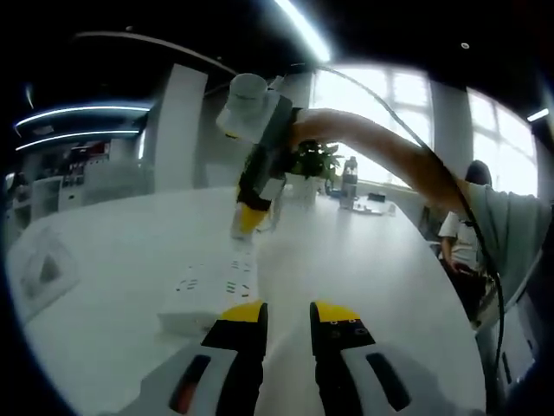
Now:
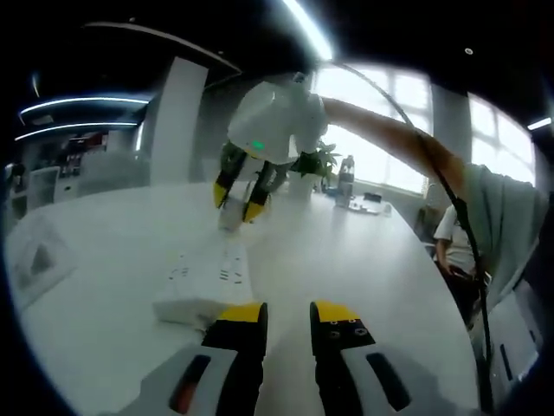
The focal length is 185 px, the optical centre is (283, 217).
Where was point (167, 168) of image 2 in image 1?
[171, 175]
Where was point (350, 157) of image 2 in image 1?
[352, 158]
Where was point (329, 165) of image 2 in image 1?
[332, 167]
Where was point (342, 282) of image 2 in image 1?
[347, 285]
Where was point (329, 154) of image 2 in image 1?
[332, 156]
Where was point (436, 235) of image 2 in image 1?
[441, 233]
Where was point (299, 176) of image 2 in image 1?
[302, 179]
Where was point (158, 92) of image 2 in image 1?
[158, 99]
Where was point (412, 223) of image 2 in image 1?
[416, 221]
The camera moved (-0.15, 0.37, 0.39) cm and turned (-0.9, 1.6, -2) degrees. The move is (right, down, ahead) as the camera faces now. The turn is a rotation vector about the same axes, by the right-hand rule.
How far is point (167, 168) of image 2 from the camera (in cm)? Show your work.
In image 1: (171, 175)
Lens distortion: too large to triangulate
Estimated depth ~ 231.1 cm
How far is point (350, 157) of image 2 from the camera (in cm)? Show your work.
In image 1: (352, 158)
Lens distortion: too large to triangulate
Estimated depth ~ 79.4 cm
